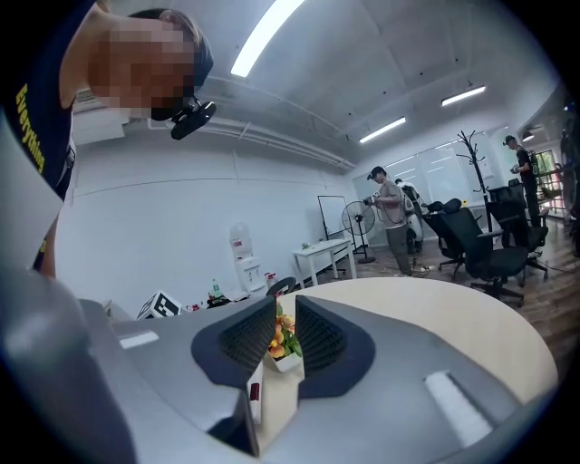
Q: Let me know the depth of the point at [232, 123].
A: 1.57 metres.
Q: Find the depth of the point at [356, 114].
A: 2.74 metres.
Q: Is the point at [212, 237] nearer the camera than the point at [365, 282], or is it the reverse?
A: The point at [365, 282].
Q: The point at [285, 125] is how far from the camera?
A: 2.81 metres.
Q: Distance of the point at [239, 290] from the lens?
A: 1.57 metres.
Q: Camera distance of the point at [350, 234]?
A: 3.90 metres.
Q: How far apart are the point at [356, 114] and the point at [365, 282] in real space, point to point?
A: 4.12 metres.
